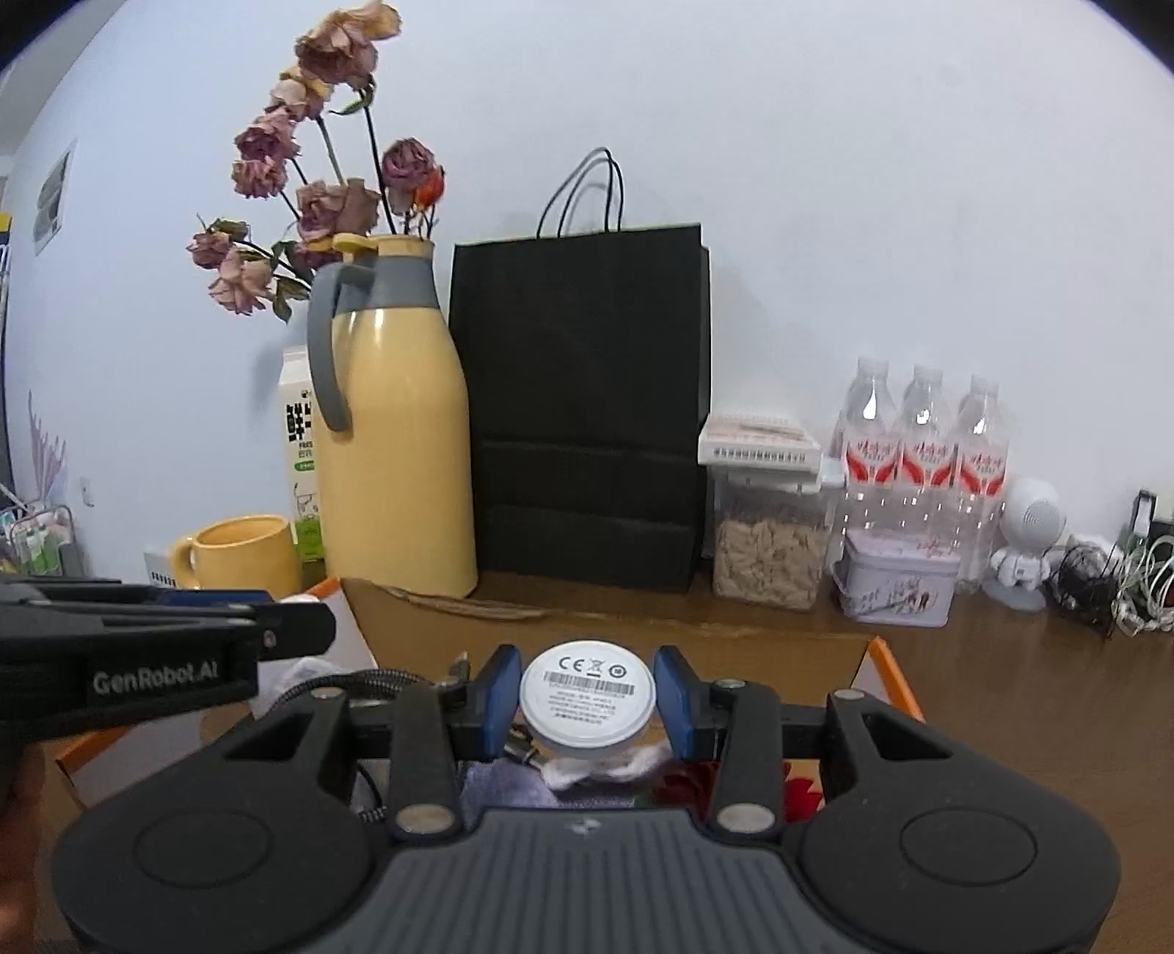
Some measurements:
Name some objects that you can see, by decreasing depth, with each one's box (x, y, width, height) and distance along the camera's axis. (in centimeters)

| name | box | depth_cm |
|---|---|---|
| milk carton | [279, 346, 45, 216] | 49.0 |
| dried pink rose | [186, 231, 46, 38] | 47.9 |
| black paper bag | [450, 225, 260, 364] | 46.9 |
| plastic water bottle | [833, 358, 67, 183] | 46.8 |
| plastic water bottle | [894, 365, 62, 169] | 45.3 |
| clear plastic food container | [713, 468, 121, 143] | 44.1 |
| plastic water bottle | [951, 376, 58, 215] | 43.0 |
| dried pink rose | [232, 157, 56, 41] | 42.7 |
| dried pink rose | [209, 249, 64, 66] | 42.5 |
| small white box | [834, 530, 126, 97] | 41.4 |
| small white box | [698, 414, 124, 61] | 40.4 |
| yellow thermos jug | [307, 235, 170, 362] | 39.0 |
| dried pink rose | [296, 178, 83, 66] | 38.8 |
| dried pink rose | [382, 139, 55, 75] | 38.5 |
| yellow mug | [169, 515, 133, 85] | 38.3 |
| dried pink rose | [234, 106, 66, 55] | 33.9 |

